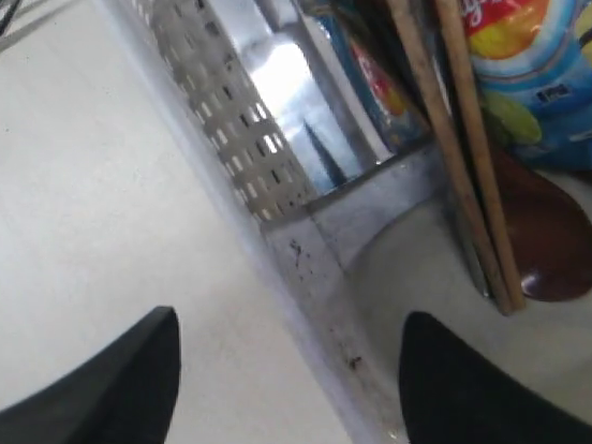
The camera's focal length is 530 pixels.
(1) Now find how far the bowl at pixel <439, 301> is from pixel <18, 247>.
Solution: around 167 millimeters
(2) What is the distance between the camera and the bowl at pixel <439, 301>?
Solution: around 218 millimeters
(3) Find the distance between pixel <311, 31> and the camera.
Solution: around 151 millimeters
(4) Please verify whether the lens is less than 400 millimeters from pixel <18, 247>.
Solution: yes
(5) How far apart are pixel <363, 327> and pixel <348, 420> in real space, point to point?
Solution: around 40 millimeters
